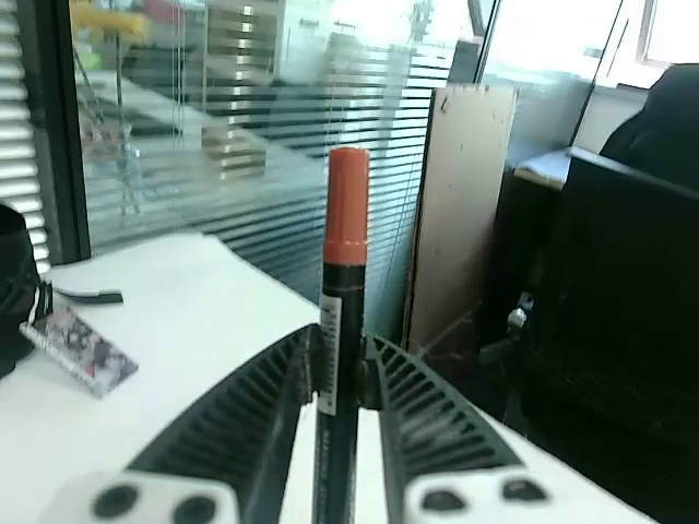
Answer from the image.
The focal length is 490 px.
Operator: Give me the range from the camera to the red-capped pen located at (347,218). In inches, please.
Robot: 5.0 in
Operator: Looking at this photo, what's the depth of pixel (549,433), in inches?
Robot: 30.1 in
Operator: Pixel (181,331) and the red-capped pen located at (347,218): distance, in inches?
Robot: 18.2 in
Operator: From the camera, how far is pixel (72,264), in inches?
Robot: 24.1 in
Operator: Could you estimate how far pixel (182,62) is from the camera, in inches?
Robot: 25.7 in
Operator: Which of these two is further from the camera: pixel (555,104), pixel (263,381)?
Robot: Pixel (555,104)
